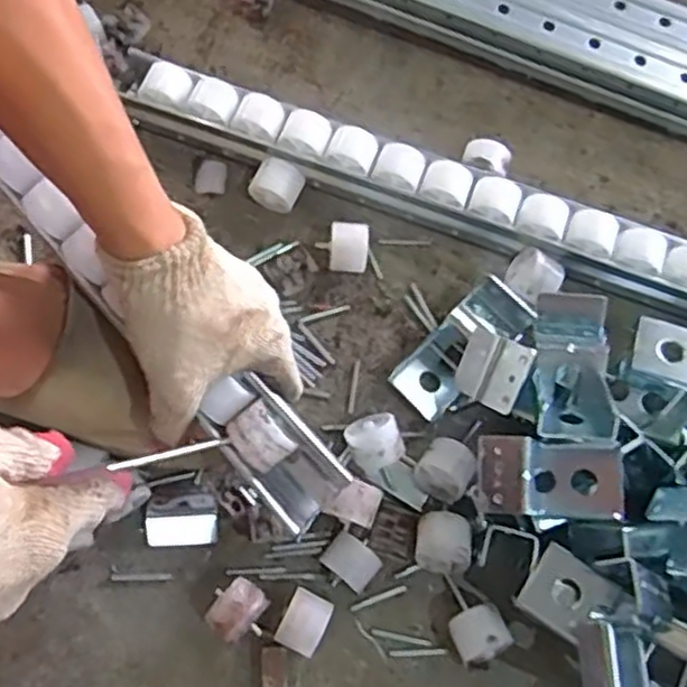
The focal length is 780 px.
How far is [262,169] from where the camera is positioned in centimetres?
57.0

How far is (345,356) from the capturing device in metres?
0.55

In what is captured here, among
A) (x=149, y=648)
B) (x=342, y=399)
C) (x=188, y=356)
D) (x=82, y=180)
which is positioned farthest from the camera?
(x=342, y=399)

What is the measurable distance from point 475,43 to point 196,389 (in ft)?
1.19

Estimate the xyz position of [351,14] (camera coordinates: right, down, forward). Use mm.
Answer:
(6, -266, 622)

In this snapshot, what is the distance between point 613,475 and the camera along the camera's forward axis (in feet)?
1.58

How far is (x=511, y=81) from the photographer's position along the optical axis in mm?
620

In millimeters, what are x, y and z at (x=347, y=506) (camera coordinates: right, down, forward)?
(3, 101, 489)

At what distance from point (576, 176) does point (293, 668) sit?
40.9 centimetres

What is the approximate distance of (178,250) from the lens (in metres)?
0.38

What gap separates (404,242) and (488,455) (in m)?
0.18

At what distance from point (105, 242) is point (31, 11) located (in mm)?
109

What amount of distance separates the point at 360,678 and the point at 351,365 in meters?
0.20

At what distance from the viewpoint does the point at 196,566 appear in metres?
0.50

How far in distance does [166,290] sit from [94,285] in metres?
0.08

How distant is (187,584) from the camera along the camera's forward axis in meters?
0.50

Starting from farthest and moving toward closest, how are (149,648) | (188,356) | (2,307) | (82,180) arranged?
(149,648)
(2,307)
(188,356)
(82,180)

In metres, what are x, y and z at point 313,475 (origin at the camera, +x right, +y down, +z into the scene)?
(-0.018, 0.078, 0.464)

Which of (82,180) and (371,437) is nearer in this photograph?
(82,180)

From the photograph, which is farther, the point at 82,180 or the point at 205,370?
the point at 205,370

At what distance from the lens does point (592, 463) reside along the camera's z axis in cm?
48.1

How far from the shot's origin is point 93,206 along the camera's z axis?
370 millimetres
